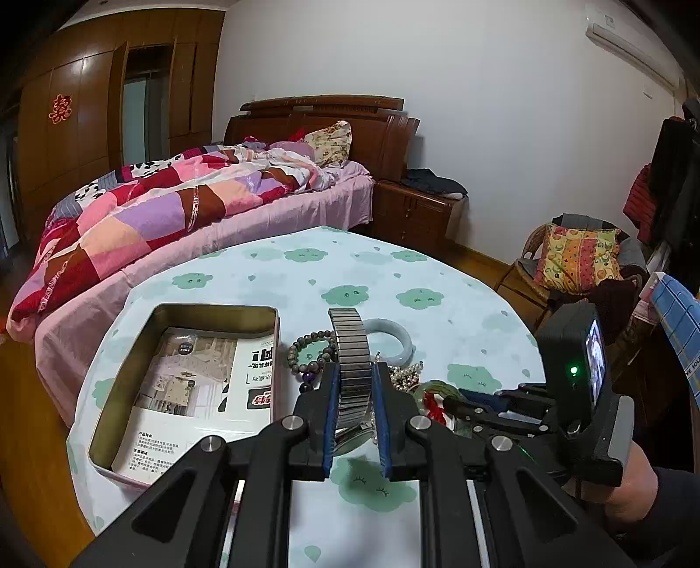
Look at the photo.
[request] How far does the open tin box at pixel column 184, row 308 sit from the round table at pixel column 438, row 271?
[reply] 38.2 cm.
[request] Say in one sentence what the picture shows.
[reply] A gripper holds a metal band above a cloth-covered table with jewellery and an open box on it, in a bedroom.
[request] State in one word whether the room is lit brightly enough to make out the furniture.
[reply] Yes
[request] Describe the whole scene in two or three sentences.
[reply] A black gripper holds a metal-banded, watch-like item over a table covered with a white cloth with green cloud shapes. An open rectangular box lined with printed paper sits on the left of the table, with a beaded bracelet, a pale bangle and other jewellery near the gripper. Behind the table are a bed with a colourful patchwork cover, a wooden nightstand and a chair with a patterned cushion.
